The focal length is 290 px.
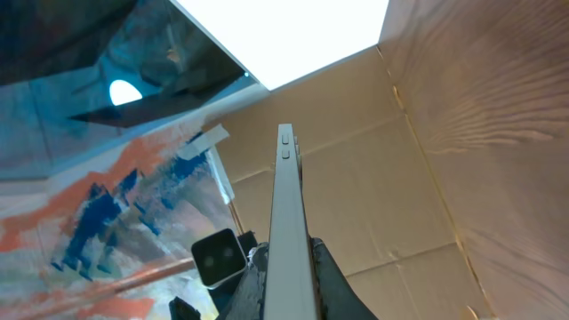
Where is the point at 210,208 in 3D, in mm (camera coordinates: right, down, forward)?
(-235, 163, 946)

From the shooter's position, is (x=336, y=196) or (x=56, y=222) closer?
(x=336, y=196)

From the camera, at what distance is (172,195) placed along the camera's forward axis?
975 mm

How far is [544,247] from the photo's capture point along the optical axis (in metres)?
0.40

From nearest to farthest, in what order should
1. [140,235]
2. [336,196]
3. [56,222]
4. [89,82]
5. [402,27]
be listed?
1. [402,27]
2. [89,82]
3. [336,196]
4. [140,235]
5. [56,222]

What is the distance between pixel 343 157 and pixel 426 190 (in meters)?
0.24

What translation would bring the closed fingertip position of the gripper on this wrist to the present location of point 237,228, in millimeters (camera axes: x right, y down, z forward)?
(-141, 190, 830)

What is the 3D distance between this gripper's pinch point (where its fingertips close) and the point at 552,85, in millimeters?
337

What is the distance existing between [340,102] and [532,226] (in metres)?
0.55

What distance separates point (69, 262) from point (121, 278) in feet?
0.75

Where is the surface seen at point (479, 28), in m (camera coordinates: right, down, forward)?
(0.242, -0.159, 0.350)

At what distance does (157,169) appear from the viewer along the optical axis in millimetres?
988

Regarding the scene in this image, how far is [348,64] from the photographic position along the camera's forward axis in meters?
0.84

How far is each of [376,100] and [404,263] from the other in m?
0.47

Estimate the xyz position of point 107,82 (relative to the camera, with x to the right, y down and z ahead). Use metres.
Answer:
(-0.409, -0.179, 0.670)

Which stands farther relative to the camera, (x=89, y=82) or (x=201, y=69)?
(x=201, y=69)

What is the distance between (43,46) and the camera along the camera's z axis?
0.50m

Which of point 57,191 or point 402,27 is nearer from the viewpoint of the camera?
point 402,27

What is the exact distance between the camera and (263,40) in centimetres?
62.2

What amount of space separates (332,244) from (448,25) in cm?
64.0

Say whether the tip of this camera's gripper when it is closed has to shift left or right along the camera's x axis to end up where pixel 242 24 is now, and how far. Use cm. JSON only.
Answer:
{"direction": "left", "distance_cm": 7.5}

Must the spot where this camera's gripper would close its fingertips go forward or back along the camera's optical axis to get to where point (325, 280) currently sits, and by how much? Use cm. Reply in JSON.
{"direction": "back", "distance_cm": 2.3}

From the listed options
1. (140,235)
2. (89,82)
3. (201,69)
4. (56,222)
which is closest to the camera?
(89,82)

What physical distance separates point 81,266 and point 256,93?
0.91 meters

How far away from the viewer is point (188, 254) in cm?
96.7

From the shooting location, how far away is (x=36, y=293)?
3.621 ft

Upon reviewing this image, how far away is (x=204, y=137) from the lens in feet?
3.12
